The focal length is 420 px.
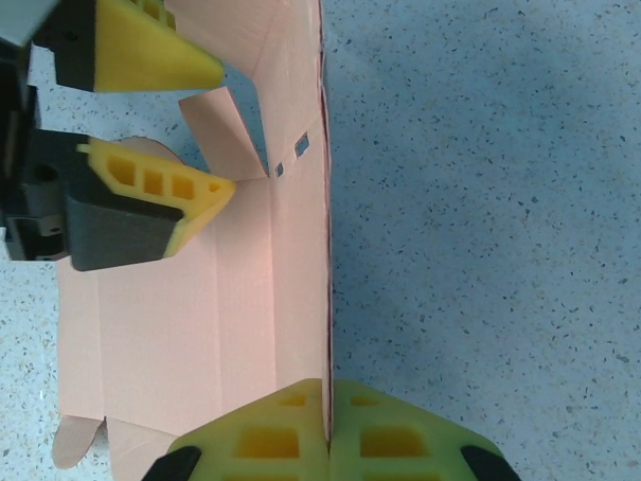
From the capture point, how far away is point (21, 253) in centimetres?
15.4

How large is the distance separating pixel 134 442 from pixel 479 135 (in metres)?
0.30

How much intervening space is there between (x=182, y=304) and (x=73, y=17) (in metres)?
0.16

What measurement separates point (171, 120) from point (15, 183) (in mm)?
185

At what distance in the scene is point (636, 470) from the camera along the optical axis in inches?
9.23

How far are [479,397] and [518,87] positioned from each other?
0.676 feet

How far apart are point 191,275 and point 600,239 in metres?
0.26

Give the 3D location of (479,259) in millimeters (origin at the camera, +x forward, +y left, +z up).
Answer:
(265, -102, -12)

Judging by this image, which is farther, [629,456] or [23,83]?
[629,456]

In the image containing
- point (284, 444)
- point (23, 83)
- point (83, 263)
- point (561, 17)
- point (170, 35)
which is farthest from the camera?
point (561, 17)

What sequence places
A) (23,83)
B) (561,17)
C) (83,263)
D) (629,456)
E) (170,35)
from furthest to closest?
(561,17)
(629,456)
(170,35)
(83,263)
(23,83)

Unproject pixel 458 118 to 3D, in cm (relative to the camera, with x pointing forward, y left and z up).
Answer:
(28.2, -9.4, 8.3)

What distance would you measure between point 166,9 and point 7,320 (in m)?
0.25

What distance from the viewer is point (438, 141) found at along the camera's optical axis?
0.922 feet

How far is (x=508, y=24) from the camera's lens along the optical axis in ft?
0.94

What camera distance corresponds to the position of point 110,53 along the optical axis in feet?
0.61

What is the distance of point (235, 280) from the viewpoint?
24.3 centimetres

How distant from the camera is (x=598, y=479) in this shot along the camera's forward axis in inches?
9.31

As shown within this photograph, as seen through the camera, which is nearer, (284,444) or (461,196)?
(284,444)

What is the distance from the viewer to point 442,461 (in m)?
0.06

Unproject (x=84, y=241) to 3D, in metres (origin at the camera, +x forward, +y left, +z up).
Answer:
(0.146, 0.083, 0.000)

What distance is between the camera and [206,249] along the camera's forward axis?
25.0 centimetres

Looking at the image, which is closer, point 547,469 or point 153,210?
point 153,210
